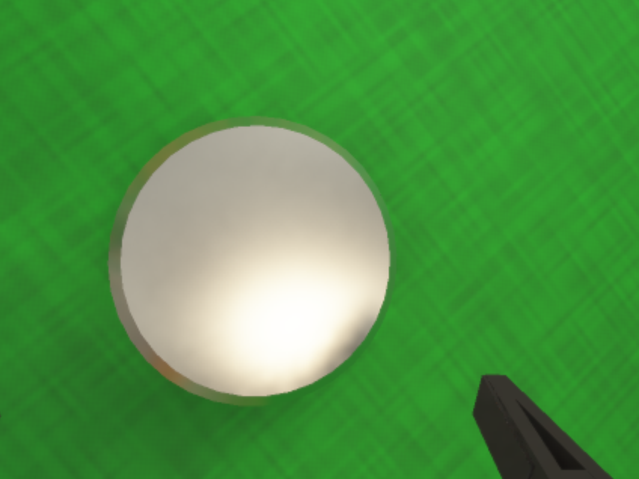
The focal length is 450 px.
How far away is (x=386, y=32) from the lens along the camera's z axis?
0.178 m

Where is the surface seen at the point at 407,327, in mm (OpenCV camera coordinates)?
(33, 34, 176)

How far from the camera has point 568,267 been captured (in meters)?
0.194

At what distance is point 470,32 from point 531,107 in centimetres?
4.0

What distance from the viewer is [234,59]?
0.163m

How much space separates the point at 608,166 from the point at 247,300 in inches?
6.60

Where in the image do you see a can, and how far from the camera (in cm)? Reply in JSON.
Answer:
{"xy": [252, 261], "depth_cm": 12.8}

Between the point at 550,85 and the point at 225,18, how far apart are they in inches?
5.36

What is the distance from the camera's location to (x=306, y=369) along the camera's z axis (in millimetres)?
131

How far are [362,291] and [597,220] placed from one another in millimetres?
124

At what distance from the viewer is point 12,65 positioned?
0.474 feet

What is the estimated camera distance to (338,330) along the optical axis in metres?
0.133

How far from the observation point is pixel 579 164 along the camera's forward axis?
19.7cm

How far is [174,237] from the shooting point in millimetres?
123

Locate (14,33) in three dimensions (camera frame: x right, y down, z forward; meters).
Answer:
(-0.103, -0.069, 0.145)
